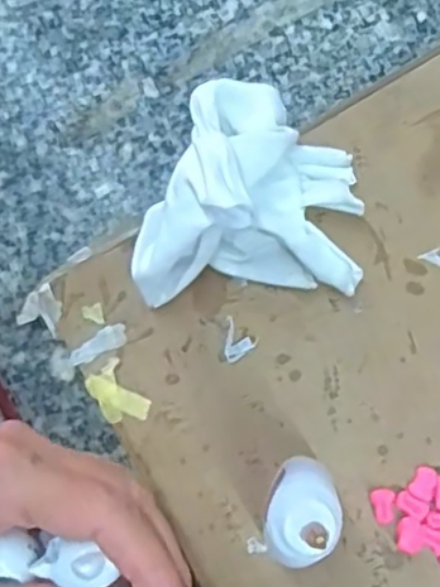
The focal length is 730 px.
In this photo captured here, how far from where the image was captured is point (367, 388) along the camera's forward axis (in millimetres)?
293

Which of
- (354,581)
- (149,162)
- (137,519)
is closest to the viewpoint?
(137,519)

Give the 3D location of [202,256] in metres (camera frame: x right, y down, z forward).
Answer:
(-0.006, -0.015, 0.284)

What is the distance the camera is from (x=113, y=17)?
0.34 metres

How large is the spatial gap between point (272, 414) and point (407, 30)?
7.49 inches

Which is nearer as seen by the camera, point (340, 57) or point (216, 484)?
point (216, 484)

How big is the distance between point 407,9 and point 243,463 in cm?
22.2

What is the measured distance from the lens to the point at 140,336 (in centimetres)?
30.0

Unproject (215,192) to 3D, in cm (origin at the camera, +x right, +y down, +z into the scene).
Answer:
(-0.2, -3.6, 25.9)

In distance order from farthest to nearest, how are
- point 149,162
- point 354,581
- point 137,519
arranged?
point 149,162 > point 354,581 > point 137,519

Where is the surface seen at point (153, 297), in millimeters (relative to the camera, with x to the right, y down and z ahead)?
(-26, 1, 290)

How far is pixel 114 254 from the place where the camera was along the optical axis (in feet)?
1.00

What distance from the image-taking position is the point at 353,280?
28.9 cm

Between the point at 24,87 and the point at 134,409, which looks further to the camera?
the point at 24,87

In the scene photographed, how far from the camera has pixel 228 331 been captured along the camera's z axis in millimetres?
298

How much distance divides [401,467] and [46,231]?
0.18 m

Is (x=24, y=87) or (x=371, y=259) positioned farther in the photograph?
(x=24, y=87)

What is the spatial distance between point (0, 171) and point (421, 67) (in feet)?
0.64

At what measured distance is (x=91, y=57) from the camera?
1.107 feet

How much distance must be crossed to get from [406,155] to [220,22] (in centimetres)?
11.2

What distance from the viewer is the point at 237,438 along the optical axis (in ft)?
0.96

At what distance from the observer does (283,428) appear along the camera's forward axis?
0.29 metres

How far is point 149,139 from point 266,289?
0.09m
